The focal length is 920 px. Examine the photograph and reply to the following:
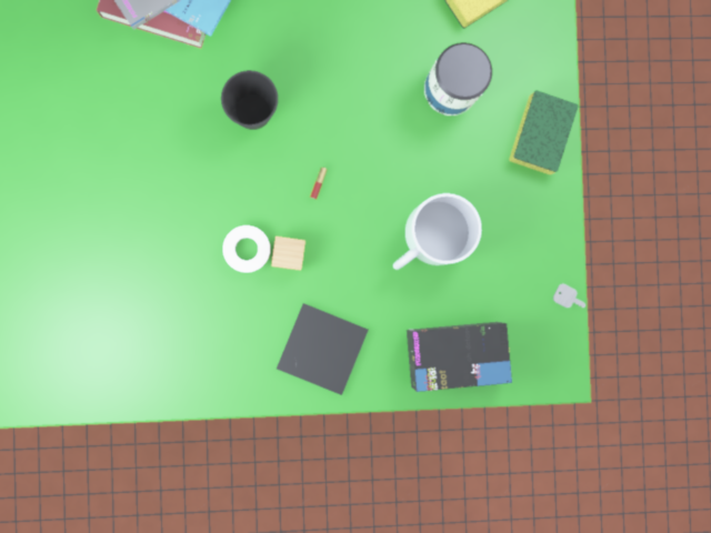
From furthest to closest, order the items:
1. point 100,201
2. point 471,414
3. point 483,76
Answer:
point 471,414, point 100,201, point 483,76

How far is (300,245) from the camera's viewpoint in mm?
1207

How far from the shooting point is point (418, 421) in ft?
6.671

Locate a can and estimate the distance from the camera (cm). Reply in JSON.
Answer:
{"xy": [458, 78], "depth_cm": 115.3}

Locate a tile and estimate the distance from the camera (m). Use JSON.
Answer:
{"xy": [322, 349], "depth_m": 1.237}

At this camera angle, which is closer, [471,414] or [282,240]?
[282,240]

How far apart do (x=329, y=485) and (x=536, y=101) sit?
1.095 metres

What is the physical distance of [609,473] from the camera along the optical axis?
80.91 inches

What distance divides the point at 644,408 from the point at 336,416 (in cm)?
69.9

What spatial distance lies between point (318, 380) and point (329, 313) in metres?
0.091

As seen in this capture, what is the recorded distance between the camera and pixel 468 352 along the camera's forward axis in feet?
3.917

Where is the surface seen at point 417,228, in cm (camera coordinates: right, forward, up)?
(8.4, 125.2, 5.2)

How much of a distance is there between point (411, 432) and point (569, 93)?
0.988 metres

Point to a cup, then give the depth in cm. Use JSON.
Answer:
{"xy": [249, 99], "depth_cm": 124.3}

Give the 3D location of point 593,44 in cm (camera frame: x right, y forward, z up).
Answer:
(54.3, 208.0, 50.5)

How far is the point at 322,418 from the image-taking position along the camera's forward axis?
6.631 ft

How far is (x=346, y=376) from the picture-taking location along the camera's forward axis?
1.238 meters

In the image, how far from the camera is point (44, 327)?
4.014 ft

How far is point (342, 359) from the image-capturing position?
4.061 ft

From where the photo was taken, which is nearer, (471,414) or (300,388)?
(300,388)
